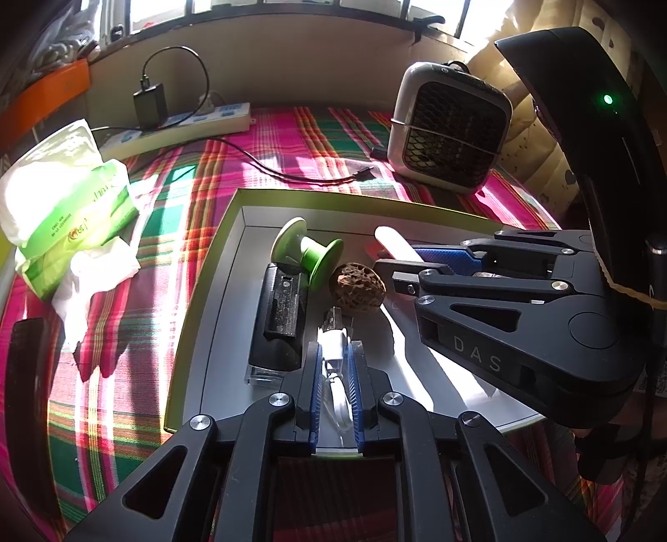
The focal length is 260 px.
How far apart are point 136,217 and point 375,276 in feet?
0.710

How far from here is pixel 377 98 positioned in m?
0.431

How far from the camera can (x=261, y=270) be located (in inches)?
6.31

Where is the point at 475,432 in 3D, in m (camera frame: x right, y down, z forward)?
(0.041, 0.043, 0.058)

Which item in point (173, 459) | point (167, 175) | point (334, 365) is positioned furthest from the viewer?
point (167, 175)

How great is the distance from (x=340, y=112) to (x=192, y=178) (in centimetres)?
29.6

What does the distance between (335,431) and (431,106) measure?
25.9 cm

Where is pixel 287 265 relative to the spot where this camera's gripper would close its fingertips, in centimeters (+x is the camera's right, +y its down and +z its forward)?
(-2.5, -4.5, 0.8)

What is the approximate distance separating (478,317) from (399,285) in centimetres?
5.7

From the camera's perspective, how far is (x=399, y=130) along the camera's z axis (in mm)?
211

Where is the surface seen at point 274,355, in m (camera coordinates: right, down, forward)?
(-0.026, 0.032, 0.110)

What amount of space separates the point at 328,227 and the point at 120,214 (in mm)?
181

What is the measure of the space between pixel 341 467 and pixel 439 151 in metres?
0.265

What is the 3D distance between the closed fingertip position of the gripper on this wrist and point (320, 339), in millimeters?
9

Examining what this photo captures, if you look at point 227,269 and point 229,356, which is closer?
point 229,356

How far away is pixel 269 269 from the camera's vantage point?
138 mm

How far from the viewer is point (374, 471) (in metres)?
0.102

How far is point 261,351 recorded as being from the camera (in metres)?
0.110

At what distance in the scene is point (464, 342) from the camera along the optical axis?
7.5cm

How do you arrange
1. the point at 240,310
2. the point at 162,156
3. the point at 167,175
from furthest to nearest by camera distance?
the point at 162,156 → the point at 167,175 → the point at 240,310

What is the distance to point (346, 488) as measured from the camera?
0.096 m

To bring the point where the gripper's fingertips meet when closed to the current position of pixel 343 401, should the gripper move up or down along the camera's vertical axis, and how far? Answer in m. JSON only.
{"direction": "down", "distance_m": 0.021}

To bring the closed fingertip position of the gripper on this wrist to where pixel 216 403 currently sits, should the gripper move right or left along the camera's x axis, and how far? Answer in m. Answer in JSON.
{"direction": "left", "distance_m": 0.058}

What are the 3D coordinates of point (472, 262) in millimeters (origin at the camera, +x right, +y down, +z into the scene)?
(76, -11, 126)

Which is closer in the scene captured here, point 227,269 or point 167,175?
point 227,269

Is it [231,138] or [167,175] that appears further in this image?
[231,138]

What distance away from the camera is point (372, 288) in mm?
133
